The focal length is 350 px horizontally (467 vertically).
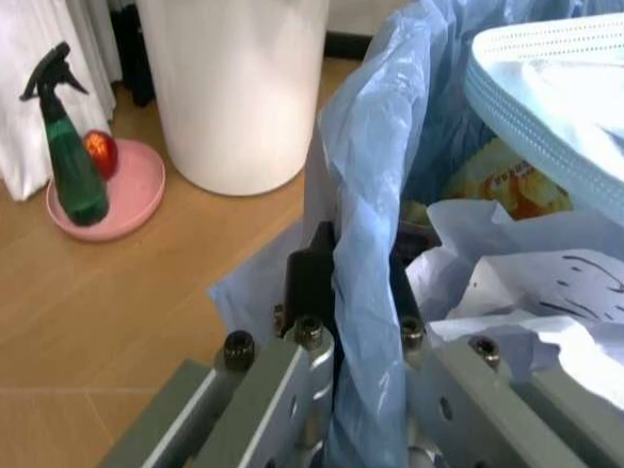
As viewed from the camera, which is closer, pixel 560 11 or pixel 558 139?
pixel 558 139

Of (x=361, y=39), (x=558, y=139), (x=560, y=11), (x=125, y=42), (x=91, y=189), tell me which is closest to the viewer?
(x=558, y=139)

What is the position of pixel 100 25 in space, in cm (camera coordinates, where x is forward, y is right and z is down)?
(78.5, -48.0, -35.6)

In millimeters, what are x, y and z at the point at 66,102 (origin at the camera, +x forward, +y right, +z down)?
(615, -439, -176)

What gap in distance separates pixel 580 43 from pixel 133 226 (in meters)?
0.66

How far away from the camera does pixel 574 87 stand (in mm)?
122

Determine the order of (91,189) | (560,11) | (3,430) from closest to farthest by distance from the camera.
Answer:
(560,11) → (3,430) → (91,189)

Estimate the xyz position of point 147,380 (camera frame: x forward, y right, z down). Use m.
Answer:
(0.509, -0.245, 0.163)

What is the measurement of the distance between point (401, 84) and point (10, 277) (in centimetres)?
70.7

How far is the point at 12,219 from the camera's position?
0.63 metres

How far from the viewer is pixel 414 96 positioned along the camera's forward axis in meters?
0.12

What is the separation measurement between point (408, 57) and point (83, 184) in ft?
2.09

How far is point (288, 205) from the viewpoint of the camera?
73.2cm

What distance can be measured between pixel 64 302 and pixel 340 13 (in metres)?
0.90

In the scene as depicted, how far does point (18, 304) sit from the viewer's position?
0.55m

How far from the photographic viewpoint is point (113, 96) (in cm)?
80.1

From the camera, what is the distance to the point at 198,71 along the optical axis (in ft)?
1.87

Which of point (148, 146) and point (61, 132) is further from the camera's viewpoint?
point (148, 146)

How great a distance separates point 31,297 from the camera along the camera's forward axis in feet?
1.82

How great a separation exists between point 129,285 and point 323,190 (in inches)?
22.05

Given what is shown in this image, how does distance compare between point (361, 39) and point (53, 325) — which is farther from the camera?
point (361, 39)

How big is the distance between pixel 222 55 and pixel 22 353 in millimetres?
453

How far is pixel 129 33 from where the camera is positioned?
915mm
